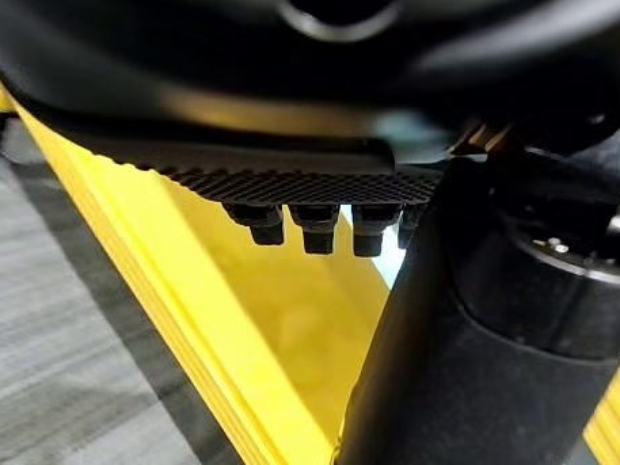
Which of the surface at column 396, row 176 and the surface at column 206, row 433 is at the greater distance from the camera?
the surface at column 206, row 433
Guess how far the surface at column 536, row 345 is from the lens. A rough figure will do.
64mm
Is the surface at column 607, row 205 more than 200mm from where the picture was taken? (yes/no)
no
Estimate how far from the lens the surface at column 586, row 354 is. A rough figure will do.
63mm
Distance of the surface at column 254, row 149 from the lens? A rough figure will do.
68mm
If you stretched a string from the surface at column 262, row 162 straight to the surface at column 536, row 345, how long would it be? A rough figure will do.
56mm
